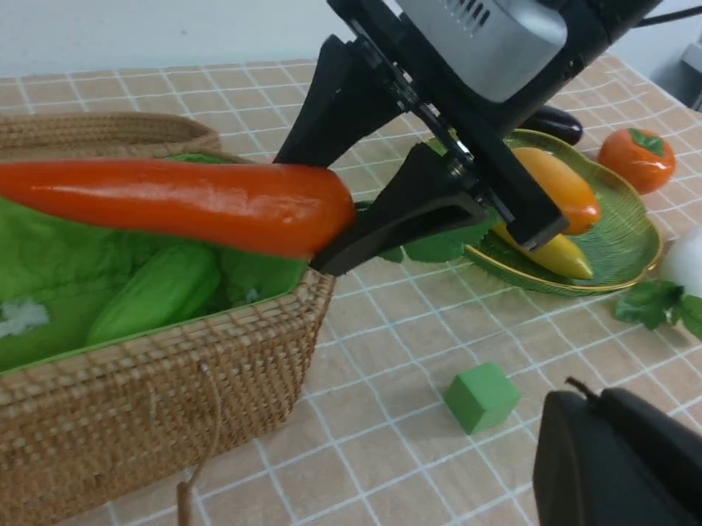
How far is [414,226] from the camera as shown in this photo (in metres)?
0.274

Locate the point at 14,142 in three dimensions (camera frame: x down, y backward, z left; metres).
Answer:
(-0.103, -0.563, 0.288)

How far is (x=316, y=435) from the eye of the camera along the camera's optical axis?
17.97 inches

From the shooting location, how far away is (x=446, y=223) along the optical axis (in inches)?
10.77

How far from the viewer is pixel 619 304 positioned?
0.626 metres

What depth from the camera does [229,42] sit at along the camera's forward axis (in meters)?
0.801

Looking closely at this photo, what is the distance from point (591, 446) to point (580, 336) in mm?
540

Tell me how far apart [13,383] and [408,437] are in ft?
0.902

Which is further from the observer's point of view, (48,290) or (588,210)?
(588,210)

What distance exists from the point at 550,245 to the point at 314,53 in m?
0.441

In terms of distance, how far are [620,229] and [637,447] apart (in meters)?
0.636

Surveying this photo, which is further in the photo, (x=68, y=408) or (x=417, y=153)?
(x=68, y=408)

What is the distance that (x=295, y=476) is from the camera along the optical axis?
1.408 ft

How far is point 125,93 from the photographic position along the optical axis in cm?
71.5

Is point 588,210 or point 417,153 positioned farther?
point 588,210

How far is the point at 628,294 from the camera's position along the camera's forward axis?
0.621 meters

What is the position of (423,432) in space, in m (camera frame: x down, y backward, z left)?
(0.124, -0.481, -0.053)

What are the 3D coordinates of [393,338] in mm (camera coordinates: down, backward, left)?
(63, -544, -35)

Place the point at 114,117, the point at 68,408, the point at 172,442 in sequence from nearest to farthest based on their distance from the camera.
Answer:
1. the point at 68,408
2. the point at 172,442
3. the point at 114,117

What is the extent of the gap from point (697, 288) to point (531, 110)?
0.465m

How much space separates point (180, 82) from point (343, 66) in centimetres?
54.0

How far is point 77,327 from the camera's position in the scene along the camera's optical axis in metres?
0.441

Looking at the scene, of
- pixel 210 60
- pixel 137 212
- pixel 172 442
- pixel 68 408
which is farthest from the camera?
pixel 210 60
